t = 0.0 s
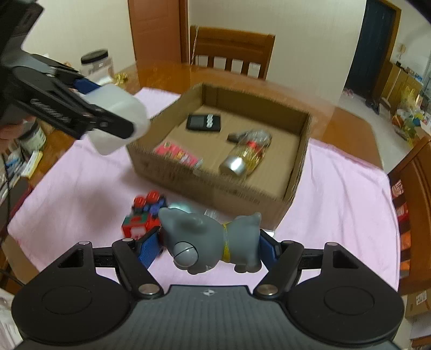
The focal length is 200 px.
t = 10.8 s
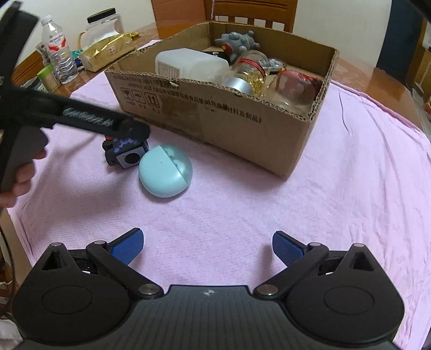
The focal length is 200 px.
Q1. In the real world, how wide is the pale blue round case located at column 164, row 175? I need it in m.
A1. 0.050

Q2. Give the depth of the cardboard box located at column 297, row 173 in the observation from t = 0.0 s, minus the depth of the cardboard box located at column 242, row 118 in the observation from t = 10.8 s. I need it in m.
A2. 0.103

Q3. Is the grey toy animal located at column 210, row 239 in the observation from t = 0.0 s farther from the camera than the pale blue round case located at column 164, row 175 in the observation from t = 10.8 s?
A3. no

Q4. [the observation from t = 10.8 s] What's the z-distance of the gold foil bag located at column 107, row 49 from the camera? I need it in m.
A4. 0.365

